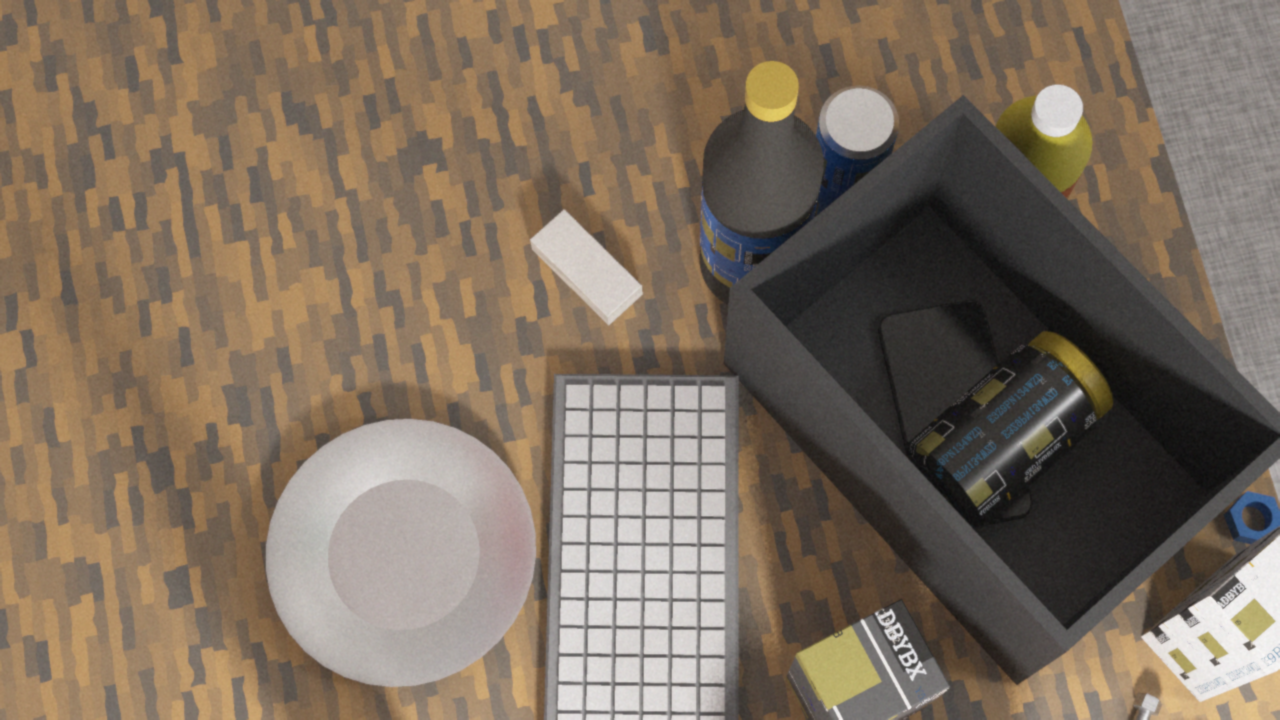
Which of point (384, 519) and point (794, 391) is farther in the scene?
point (384, 519)

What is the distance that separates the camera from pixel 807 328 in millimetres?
1345

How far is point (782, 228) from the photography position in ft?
3.928

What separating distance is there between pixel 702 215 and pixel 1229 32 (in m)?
1.114

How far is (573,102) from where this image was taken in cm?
140.1

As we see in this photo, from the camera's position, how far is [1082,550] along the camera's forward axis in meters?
1.297

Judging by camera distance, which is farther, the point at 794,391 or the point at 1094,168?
the point at 1094,168

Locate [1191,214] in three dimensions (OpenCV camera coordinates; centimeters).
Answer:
(60.7, -16.0, 207.3)

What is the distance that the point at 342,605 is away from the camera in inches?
50.93

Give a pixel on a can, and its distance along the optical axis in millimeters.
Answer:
[853,138], 1245 millimeters

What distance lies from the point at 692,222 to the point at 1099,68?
0.326 m

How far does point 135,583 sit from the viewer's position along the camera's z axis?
130.5 centimetres

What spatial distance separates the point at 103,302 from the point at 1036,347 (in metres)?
0.663

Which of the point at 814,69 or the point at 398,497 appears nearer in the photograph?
the point at 398,497

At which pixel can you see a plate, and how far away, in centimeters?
(400,552), 130.4 centimeters

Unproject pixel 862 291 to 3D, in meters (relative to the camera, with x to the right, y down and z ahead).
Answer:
(0.160, -0.049, 1.352)

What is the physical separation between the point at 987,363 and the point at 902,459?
0.683 ft

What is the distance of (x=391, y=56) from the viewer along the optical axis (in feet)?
4.642

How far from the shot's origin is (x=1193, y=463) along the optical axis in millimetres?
1290
